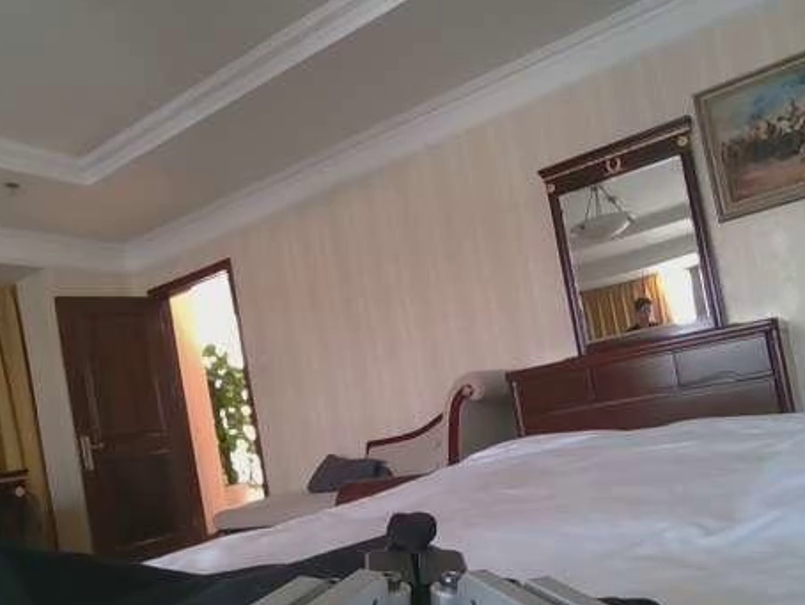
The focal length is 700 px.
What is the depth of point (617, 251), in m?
3.41
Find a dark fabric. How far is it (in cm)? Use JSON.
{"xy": [336, 469], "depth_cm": 412.0}
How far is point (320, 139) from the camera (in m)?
4.13
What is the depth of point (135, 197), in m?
4.50
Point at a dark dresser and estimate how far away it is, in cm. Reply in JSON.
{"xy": [729, 369], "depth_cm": 279.0}
